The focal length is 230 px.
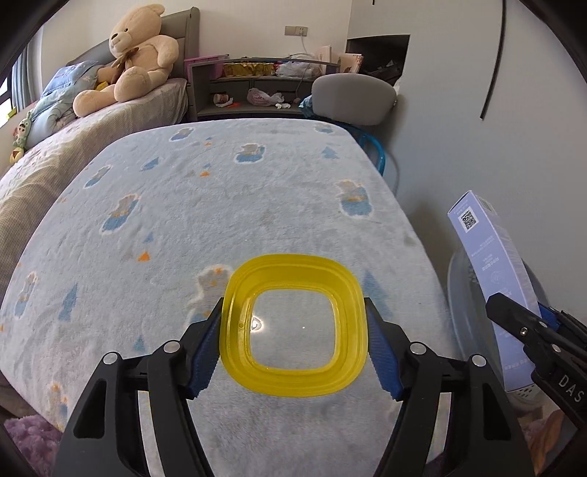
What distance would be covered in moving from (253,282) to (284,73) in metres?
1.640

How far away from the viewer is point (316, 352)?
6.65 inches

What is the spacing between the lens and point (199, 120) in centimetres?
105.4

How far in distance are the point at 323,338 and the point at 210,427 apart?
0.118m

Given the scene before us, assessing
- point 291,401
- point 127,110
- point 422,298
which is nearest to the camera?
point 291,401

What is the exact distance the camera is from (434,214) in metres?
0.626

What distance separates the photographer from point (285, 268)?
119 millimetres

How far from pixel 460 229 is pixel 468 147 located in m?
0.524

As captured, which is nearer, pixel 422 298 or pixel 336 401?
pixel 336 401

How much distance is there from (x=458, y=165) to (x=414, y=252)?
1.529 ft

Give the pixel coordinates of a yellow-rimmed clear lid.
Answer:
(294, 325)

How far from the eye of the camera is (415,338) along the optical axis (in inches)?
7.02

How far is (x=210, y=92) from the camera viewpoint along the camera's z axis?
3.714 ft

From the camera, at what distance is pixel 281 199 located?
0.960 feet

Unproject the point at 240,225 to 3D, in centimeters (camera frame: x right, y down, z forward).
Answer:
(-6.3, -2.9, 25.6)

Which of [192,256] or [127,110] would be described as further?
[127,110]

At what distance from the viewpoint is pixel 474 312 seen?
16.0 centimetres

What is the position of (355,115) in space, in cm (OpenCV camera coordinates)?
(25.1, -55.8, 78.9)
